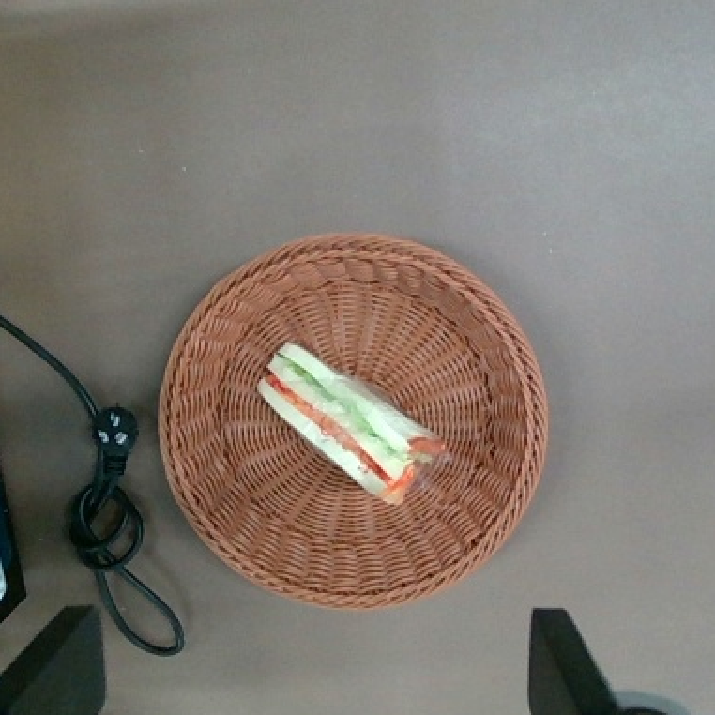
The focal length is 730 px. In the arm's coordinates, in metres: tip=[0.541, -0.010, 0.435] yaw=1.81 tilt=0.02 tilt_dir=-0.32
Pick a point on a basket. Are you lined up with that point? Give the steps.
Basket: pixel (391, 310)
Going straight down, the gripper lands at: (363, 354)
Gap right in the image ≈ 0.022 m
Gap up in the image ≈ 0.035 m
Image right, in the arm's axes = (cos(yaw), sin(yaw)) = (cos(1.81), sin(1.81)) = (-0.237, 0.972)
Image up, in the arm's axes = (-sin(yaw), cos(yaw)) = (-0.972, -0.237)
Move = gap right × image right + gap up × image up = 0.022 × (-0.237, 0.972) + 0.035 × (-0.972, -0.237) = (-0.039, 0.013) m
New position = tip + move = (0.541, -0.010) + (-0.039, 0.013) = (0.502, 0.003) m
Length of the move = √((-0.039)² + 0.013²) = 0.041 m
Lined up (within 0.02 m)? 0.041 ≥ 0.02, so no
